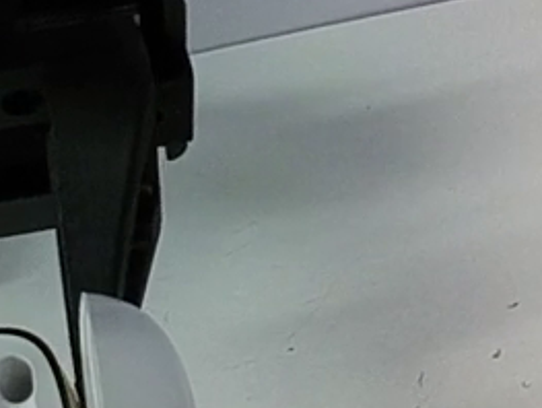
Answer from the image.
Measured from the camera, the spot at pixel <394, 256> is 45.6 centimetres away.
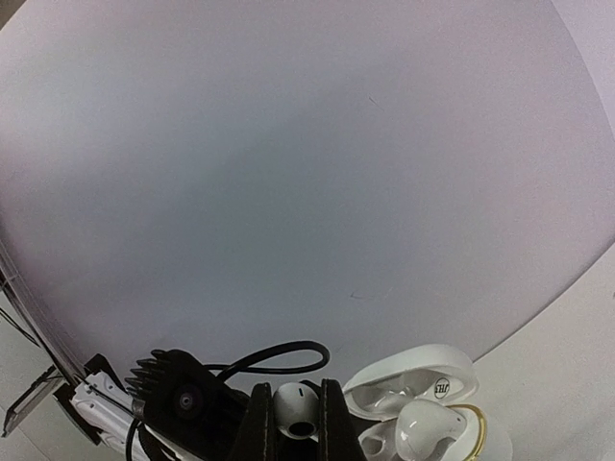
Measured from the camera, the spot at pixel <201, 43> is 38.4 centimetres away.
